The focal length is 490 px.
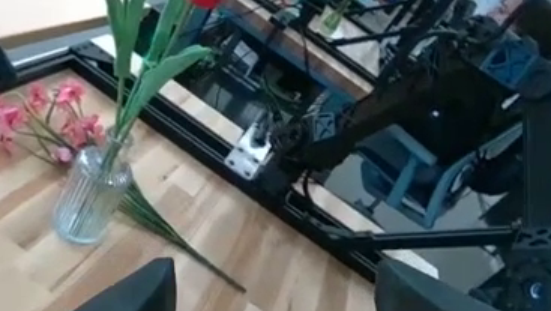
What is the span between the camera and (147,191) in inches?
24.20

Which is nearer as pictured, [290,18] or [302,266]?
[302,266]

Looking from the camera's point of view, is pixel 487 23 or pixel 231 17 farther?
pixel 231 17

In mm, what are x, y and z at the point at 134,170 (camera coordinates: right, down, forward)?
(-188, 20, 633)

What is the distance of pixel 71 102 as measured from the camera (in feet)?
2.019

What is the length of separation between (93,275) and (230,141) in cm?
39.5

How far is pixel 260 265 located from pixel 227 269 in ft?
0.198

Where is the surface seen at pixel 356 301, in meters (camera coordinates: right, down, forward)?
(0.116, 0.210, 0.696)

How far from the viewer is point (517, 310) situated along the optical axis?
398 millimetres

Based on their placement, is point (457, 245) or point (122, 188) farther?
point (457, 245)

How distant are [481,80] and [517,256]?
0.196 metres

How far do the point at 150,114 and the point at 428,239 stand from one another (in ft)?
1.480

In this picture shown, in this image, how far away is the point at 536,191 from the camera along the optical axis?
441mm

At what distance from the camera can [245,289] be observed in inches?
22.85

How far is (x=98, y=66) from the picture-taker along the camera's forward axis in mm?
751

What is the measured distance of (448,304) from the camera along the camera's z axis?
8.3cm

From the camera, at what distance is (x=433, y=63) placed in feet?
1.865

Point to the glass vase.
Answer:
[90, 193]
